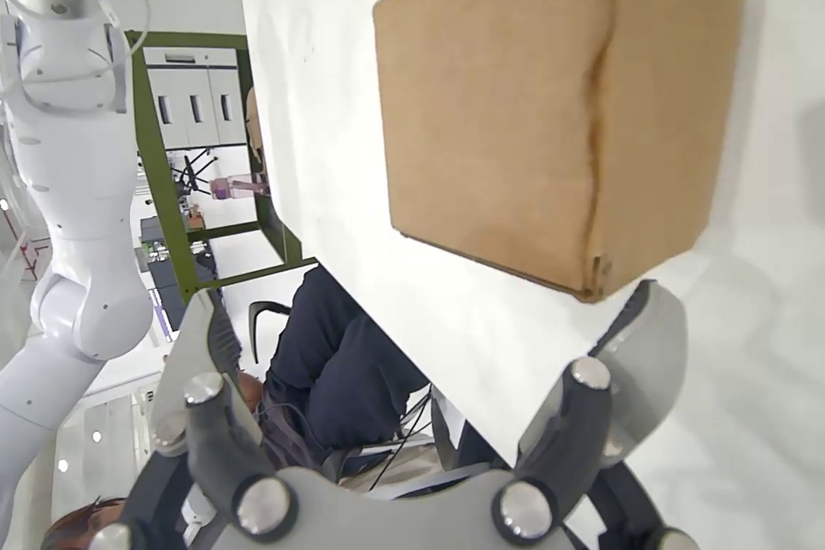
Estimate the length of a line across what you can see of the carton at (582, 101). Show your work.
True size: about 10.8 cm
Opposite edges: (381, 101), (730, 101)
Size in pixels = 730 - 381 = 349 px
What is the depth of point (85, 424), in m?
5.117
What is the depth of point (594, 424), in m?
0.069
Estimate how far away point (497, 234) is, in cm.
9.6
